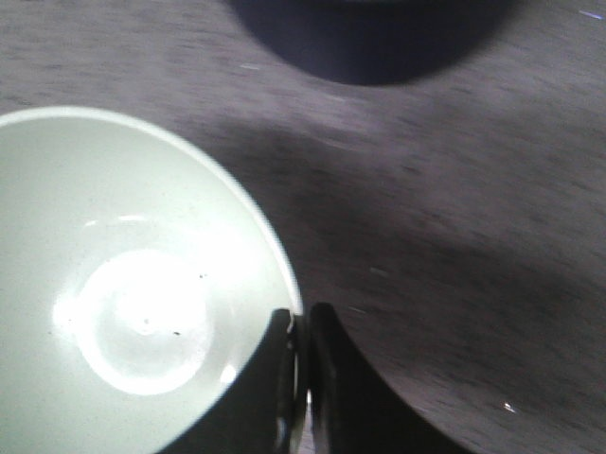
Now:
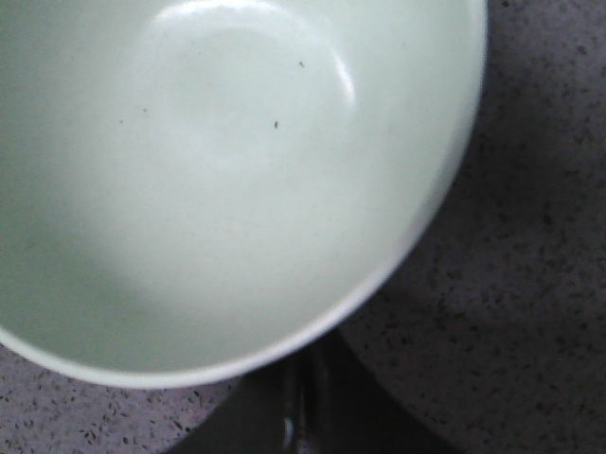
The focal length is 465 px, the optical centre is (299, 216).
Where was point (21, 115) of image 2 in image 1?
out of view
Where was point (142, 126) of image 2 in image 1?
out of view
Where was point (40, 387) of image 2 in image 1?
out of view
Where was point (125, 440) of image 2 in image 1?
out of view
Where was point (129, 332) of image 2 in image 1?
out of view
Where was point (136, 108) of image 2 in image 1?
out of view
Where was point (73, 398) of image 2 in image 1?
out of view
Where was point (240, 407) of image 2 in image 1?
on the gripper
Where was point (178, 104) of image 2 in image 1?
out of view
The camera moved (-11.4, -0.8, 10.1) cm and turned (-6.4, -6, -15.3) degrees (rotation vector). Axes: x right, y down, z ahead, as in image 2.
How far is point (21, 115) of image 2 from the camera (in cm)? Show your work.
Match in image 1: out of view, so can't triangulate
Depth ≈ 13.0 cm
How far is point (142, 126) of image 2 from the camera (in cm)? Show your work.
Match in image 1: out of view, so can't triangulate
Depth ≈ 14.4 cm
